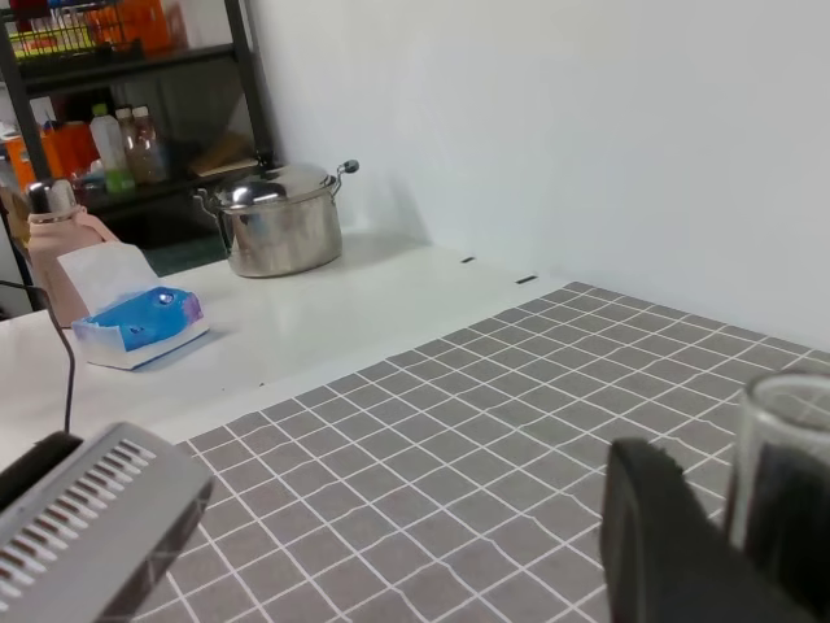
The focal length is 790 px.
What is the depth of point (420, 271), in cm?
124.8
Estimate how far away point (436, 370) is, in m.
0.878
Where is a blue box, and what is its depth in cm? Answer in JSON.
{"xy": [136, 318], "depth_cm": 106.2}
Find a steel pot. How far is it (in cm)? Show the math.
Pixel: (279, 221)
Endpoints: (273, 168), (299, 272)
Size in the image = √((299 - 273)² + (272 - 168)²) = 107 px
Physical size ≈ 19.8 cm
Depth = focal length · physical size / size in the image = 790 · 19.8 / 107 = 146.2 cm
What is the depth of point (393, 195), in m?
1.466
